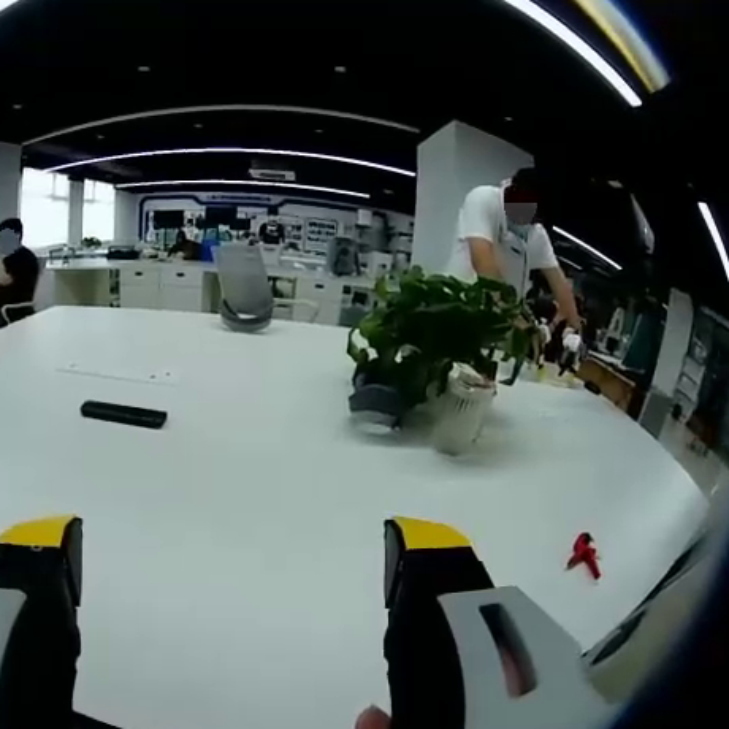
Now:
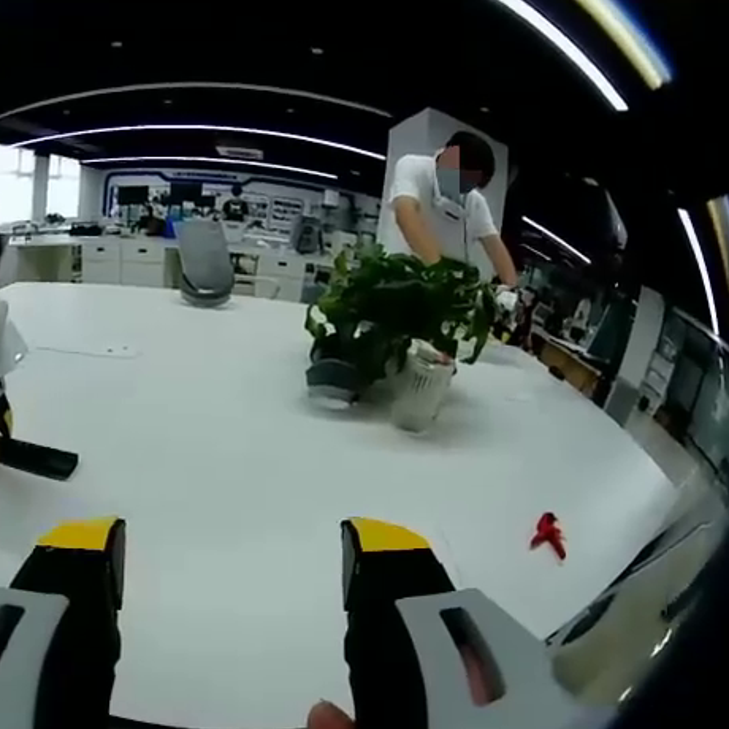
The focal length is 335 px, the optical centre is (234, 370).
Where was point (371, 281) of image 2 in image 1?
[412, 304]
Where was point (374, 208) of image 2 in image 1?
[408, 226]
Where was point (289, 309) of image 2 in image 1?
[330, 334]
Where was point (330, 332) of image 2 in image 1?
[372, 356]
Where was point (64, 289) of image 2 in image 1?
[101, 313]
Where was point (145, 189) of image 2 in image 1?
[180, 213]
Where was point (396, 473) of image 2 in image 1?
[437, 498]
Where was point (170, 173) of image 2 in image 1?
[204, 196]
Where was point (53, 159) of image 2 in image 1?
[87, 183]
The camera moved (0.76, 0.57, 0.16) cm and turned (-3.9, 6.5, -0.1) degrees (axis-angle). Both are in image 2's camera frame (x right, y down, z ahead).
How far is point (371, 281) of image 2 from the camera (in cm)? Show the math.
In image 1: (412, 304)
Lens distortion: too large to triangulate
Depth by eye ≈ 53.4 cm
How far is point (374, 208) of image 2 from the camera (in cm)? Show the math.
In image 1: (408, 226)
Lens distortion: too large to triangulate
Depth by eye ≈ 449.4 cm
